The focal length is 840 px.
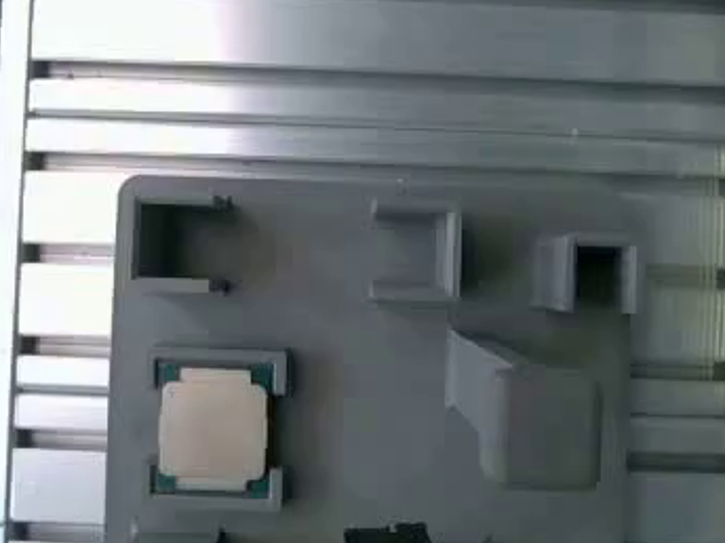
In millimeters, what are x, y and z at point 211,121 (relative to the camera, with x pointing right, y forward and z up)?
(-65, 360, 65)

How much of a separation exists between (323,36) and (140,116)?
8.7 cm

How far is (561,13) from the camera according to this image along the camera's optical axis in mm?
361

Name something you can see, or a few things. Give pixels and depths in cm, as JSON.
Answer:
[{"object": "ribbed metal table", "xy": [409, 43], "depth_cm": 36.0}, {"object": "cpu", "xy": [218, 428], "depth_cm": 33.8}]

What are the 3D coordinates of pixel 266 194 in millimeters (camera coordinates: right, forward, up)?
(-41, 353, 33)

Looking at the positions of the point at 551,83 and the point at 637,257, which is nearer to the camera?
the point at 637,257

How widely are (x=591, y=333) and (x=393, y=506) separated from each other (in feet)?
0.362

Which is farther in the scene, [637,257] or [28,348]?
[28,348]

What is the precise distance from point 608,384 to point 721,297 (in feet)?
0.208

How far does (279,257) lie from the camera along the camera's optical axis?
13.89 inches

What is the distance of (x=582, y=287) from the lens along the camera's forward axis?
347mm

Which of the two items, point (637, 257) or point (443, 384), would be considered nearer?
point (637, 257)

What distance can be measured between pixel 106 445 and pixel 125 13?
18.7 centimetres

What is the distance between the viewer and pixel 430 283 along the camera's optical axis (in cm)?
35.4

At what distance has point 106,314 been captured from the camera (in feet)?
1.176

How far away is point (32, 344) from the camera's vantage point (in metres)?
0.361

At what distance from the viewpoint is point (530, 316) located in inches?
14.02

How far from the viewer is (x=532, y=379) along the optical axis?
0.216 metres
